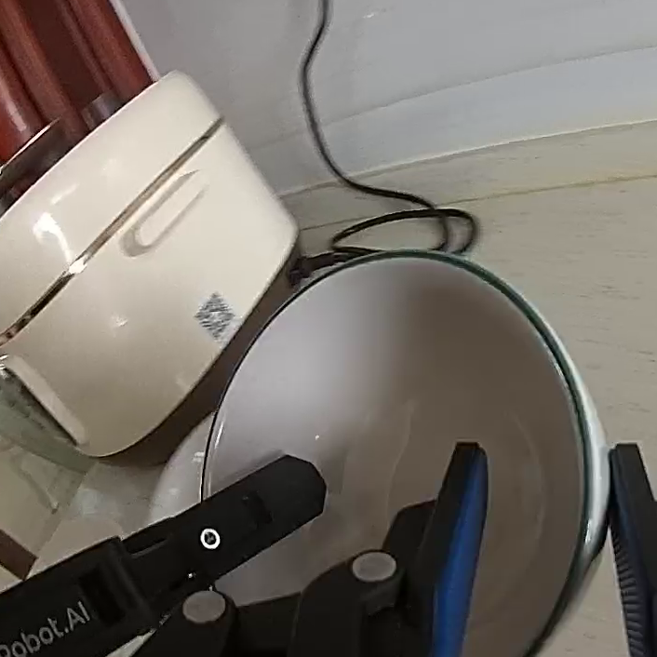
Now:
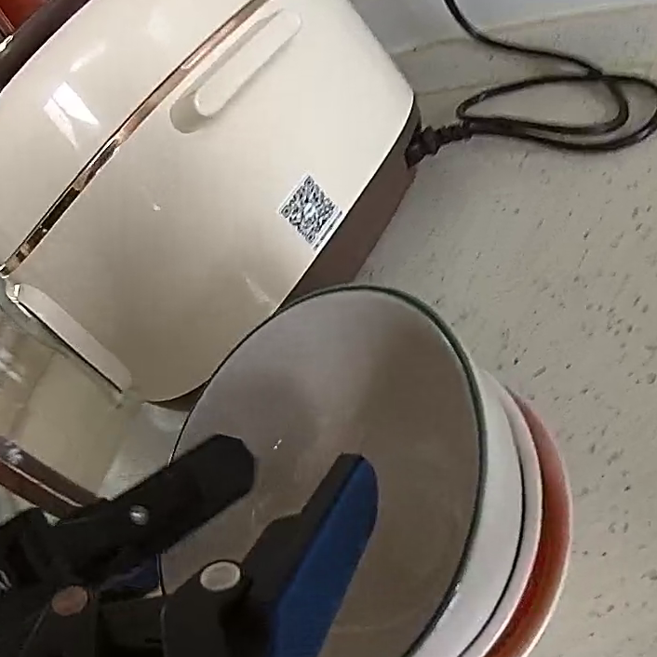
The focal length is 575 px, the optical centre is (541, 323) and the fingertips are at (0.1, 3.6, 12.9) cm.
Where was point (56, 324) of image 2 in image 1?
[34, 389]
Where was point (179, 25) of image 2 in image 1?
[126, 170]
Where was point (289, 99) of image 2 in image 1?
[202, 235]
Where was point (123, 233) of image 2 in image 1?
[86, 325]
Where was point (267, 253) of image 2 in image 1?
[184, 347]
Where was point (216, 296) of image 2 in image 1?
[147, 378]
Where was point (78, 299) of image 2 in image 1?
[52, 372]
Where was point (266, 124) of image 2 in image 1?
[187, 253]
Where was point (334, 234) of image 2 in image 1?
[235, 335]
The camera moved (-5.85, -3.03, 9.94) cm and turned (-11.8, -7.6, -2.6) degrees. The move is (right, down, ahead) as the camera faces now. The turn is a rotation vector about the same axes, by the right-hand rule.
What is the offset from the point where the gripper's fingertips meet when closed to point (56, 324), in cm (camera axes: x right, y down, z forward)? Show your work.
Same point in image 1: (34, 389)
Lens distortion: too large to triangulate
Depth by eye ≈ 19.1 cm
Right of the camera ≈ -22.0 cm
Down from the camera ≈ 0.1 cm
Offset = (right, down, depth) - fingertips = (-22.0, 0.1, 19.1) - (0.1, 3.6, 12.9) = (-22.1, -3.5, 6.2) cm
Between the fingers? no
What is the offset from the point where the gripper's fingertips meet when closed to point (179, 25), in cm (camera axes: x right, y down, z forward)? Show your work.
Same point in image 1: (126, 170)
Lens distortion: too large to triangulate
Depth by eye ≈ 18.5 cm
Right of the camera ≈ -15.5 cm
Down from the camera ≈ -12.7 cm
Offset = (right, down, depth) - fingertips = (-15.5, -12.7, 18.5) - (0.1, 3.6, 12.9) = (-15.6, -16.3, 5.6) cm
Between the fingers? no
